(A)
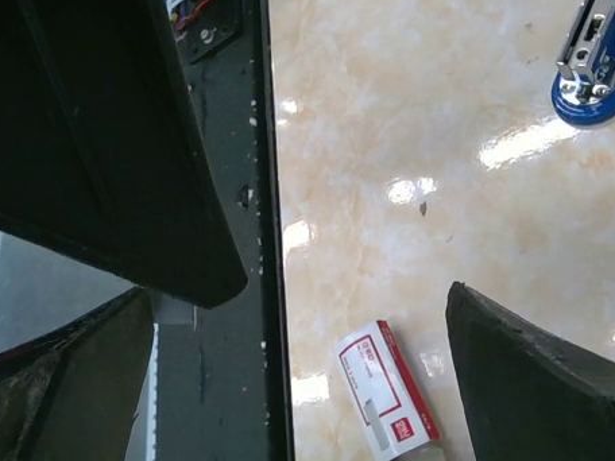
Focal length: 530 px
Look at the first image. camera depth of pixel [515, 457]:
0.101 meters
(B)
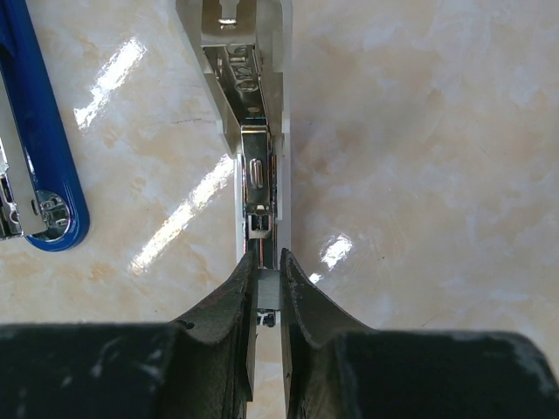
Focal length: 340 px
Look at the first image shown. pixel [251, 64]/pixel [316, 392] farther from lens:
pixel [251, 64]
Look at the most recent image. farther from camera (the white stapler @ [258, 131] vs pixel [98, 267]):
pixel [98, 267]
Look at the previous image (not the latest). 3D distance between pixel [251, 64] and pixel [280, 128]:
0.081 meters
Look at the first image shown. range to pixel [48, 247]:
0.105 meters
